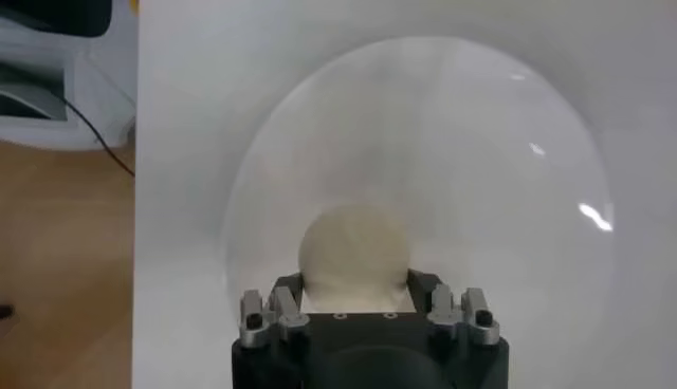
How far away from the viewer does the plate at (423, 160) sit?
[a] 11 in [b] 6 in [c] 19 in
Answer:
[a] 11 in
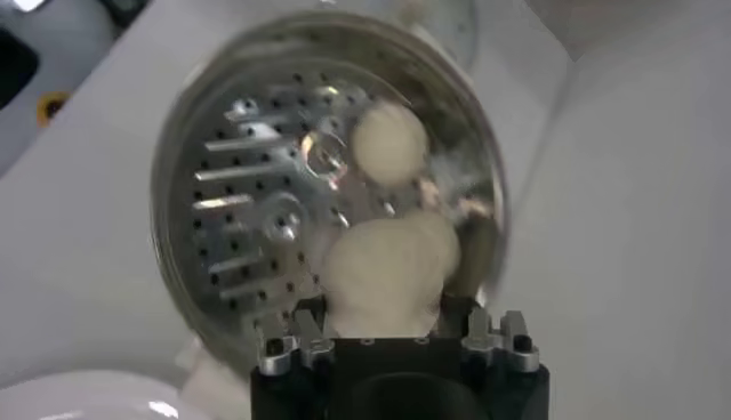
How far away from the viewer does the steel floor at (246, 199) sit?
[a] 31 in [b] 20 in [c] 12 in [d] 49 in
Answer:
[c] 12 in
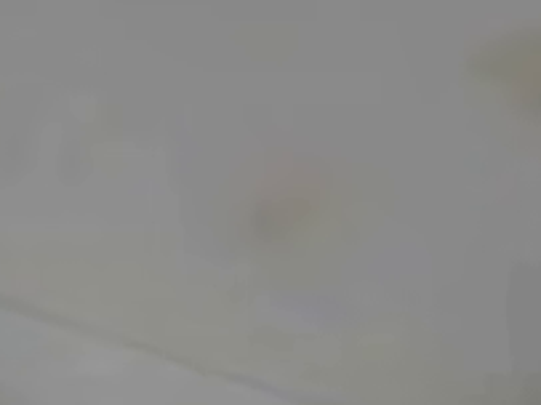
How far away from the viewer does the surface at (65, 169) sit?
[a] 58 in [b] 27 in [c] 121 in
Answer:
[b] 27 in
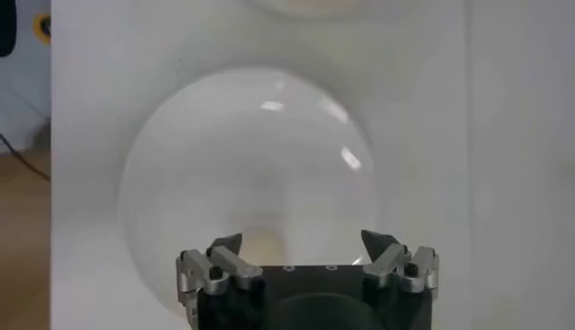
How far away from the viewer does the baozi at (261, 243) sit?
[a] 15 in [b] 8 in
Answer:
[a] 15 in
